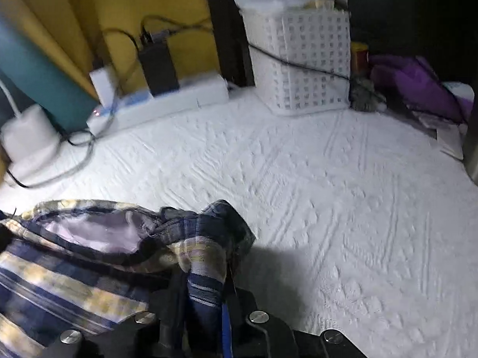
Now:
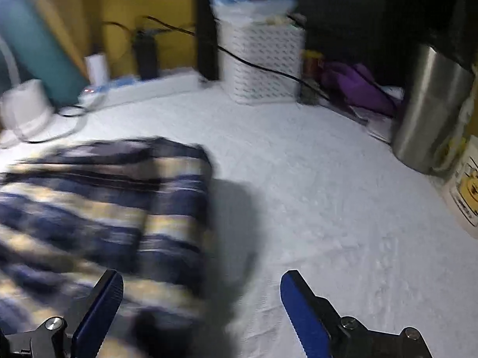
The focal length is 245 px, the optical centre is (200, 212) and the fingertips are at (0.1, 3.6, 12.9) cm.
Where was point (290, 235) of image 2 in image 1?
[362, 331]
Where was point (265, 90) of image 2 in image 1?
[311, 96]
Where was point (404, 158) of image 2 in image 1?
out of view
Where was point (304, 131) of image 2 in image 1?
[366, 152]
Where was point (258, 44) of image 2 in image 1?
[299, 37]
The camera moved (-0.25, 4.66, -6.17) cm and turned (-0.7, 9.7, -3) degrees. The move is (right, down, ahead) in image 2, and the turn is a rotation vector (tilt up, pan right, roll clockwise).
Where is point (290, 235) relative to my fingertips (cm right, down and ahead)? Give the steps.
Match in image 1: (362, 331)
Lens distortion: too large to triangulate
Estimated depth: about 16.7 cm
Right of the camera: about 6.4 cm
Down from the camera: about 1.6 cm
Offset = (right, down, depth) - fingertips = (6.4, 1.6, 16.7) - (0.1, 3.6, 12.9) = (6.3, -2.0, 3.8) cm
Between the fingers? no
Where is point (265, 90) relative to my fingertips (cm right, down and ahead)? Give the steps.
Match in image 1: (311, 96)
Lens distortion: too large to triangulate
Estimated depth: about 28.2 cm
Right of the camera: about 8.4 cm
Down from the camera: about -16.0 cm
Offset = (right, down, depth) - fingertips = (8.4, -16.0, 28.2) - (0.1, 3.6, 12.9) = (8.3, -19.6, 15.3) cm
Between the fingers? no
